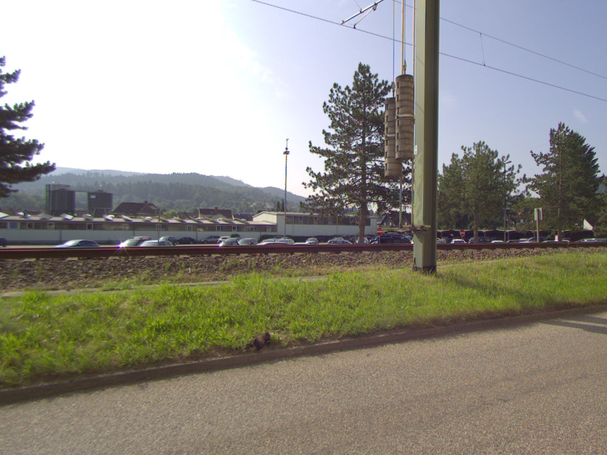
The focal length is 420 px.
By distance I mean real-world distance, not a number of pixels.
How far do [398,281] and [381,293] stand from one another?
0.83m

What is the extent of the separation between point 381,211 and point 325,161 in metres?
9.05

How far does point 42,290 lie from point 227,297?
221 cm

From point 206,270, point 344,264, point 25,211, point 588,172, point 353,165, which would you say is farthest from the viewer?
point 25,211

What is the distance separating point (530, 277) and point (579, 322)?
2198 millimetres

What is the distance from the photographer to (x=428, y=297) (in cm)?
677

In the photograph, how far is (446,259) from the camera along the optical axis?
1032 centimetres

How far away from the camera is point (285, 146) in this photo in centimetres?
6140

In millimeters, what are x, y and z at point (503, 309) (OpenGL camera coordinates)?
(3312, -1307, -6588)

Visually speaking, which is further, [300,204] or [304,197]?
[300,204]

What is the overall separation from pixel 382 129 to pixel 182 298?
200 inches

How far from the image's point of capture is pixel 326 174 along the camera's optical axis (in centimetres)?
2913

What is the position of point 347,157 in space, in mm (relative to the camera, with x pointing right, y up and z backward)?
(3042, 4538, -27924)

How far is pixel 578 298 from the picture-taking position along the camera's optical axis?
24.4 feet

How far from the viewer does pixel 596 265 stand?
33.3 feet

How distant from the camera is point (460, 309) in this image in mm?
6253

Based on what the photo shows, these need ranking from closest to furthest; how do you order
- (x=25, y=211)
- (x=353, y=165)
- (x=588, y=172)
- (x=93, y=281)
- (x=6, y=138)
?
(x=93, y=281) → (x=6, y=138) → (x=353, y=165) → (x=588, y=172) → (x=25, y=211)

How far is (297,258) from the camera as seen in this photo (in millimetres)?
9110

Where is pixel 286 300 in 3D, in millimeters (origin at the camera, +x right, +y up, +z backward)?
(-246, -1027, -6163)

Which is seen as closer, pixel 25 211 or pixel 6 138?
pixel 6 138

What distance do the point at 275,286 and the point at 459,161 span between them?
30.7 m

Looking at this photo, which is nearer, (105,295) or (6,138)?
(105,295)

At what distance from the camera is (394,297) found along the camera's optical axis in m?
6.58
